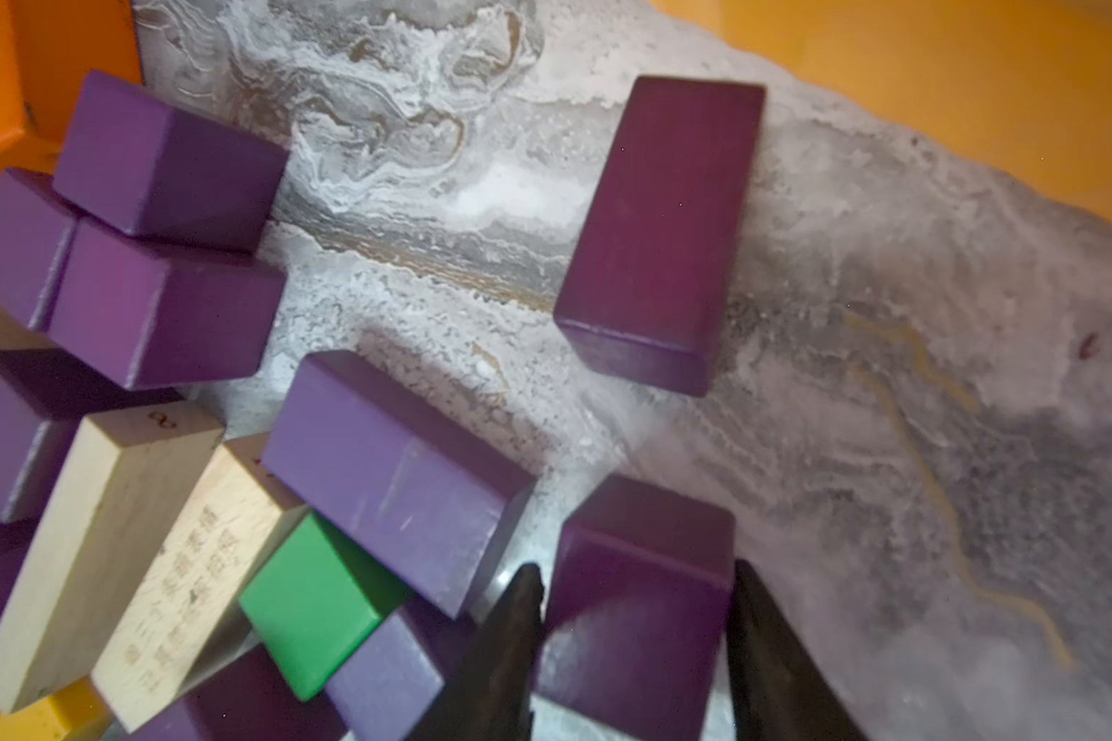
Give me the longest visible dimension of the purple bar. In m, please. A rough figure will do. Number only. 0.06
With the gripper opened to 0.05 m, will the purple bar fit between the fingers? yes
What's the camera's distance to the purple brick, in m? A rough figure will do. Number only. 0.08
Measure the width of the green block from the image. In m, please. A rough figure will do. Number only. 0.03
Find the depth of the purple bar. In m, please. A rough figure will do. Number only. 0.09
